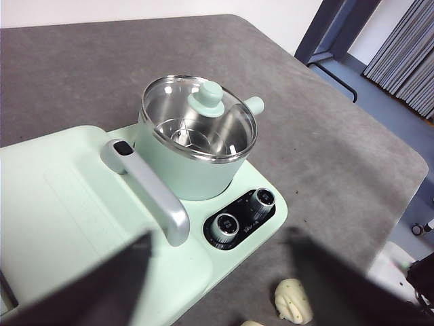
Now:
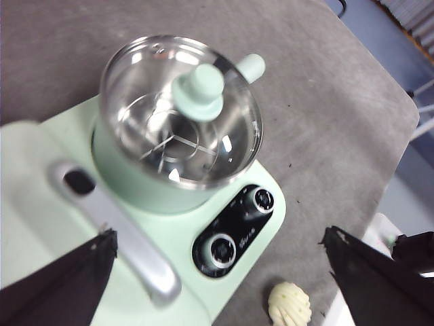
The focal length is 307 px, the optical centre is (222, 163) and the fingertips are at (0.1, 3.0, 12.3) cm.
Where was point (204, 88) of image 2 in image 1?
[210, 93]
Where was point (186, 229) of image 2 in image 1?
[200, 211]
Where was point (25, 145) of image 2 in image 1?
[88, 136]
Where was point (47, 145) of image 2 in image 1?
[103, 136]
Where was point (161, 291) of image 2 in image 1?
[174, 222]
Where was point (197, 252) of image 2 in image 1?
[208, 229]
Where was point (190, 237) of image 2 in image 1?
[202, 217]
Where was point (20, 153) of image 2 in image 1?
[85, 140]
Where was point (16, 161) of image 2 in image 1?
[82, 144]
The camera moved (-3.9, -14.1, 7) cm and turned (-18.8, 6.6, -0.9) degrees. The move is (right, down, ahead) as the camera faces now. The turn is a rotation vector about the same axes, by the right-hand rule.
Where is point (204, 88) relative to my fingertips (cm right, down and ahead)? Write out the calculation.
Match in image 1: (210, 93)
Lens distortion: small
Without the rotation = (210, 93) rotated by (18.8, -6.6, 0.9) degrees = (172, -29)
Parallax in y = -29 - 88 = -117 px
Pixels from centre = -29 - 163 = -192 px
Depth = (focal length × move down - pixels from centre × move ahead) / parallax = (307 × (-14.1) - (-192) × 7) / (-117) = (-4328.7 - (-1344)) / (-117) = -2984.7 / (-117) = 25.5 cm
Right of the camera = (x - centre x) × depth / focal length = (204 - 222) × 25.5 / 307 = -1.5 cm
Down from the camera = (y - centre y) × depth / focal length = (88 - 163) × 25.5 / 307 = -6.2 cm
From the fingertips = (right, down, depth) - fingertips = (-1.5, -6.2, 25.5) - (0.1, 3.0, 12.3) = (-1.6, -9.2, 13.2) cm
Between the fingers? no
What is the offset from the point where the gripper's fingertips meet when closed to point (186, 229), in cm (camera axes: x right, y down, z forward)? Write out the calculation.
Match in image 1: (200, 211)
Lens distortion: small
Without the rotation = (200, 211) rotated by (18.8, -6.6, 0.9) degrees = (164, 109)
Parallax in y = 109 - 229 = -120 px
Pixels from centre = 109 - 163 = -54 px
Depth = (focal length × move down - pixels from centre × move ahead) / parallax = (307 × (-14.1) - (-54) × 7) / (-120) = (-4328.7 - (-378)) / (-120) = -3950.7 / (-120) = 32.9 cm
Right of the camera = (x - centre x) × depth / focal length = (186 - 222) × 32.9 / 307 = -3.9 cm
Down from the camera = (y - centre y) × depth / focal length = (229 - 163) × 32.9 / 307 = 7.1 cm
From the fingertips = (right, down, depth) - fingertips = (-3.9, 7.1, 32.9) - (0.1, 3.0, 12.3) = (-4.0, 4.1, 20.6) cm
Between the fingers? no
